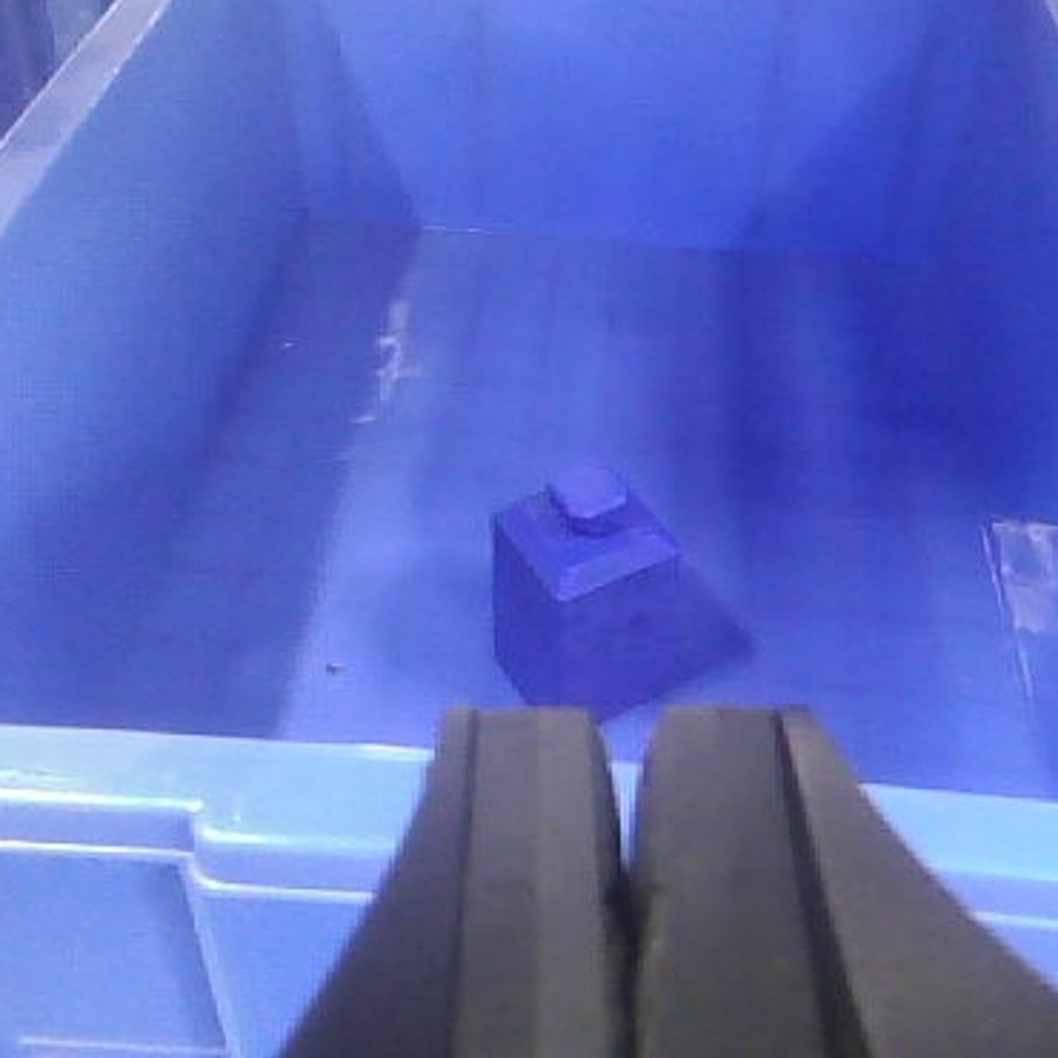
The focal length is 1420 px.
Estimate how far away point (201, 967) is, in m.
0.302
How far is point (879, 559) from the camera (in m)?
0.532
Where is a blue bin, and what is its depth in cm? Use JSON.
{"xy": [441, 190], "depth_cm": 69.1}
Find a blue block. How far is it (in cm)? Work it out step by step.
Position in the image: (587, 567)
Opposite edges: (493, 590), (681, 590)
Size in the image = 681 - 493 = 188 px
Real size ≈ 6.1 cm
Depth = focal length × real size / size in the image = 1420 × 6.1 / 188 = 46.1 cm
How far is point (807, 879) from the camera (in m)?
0.088
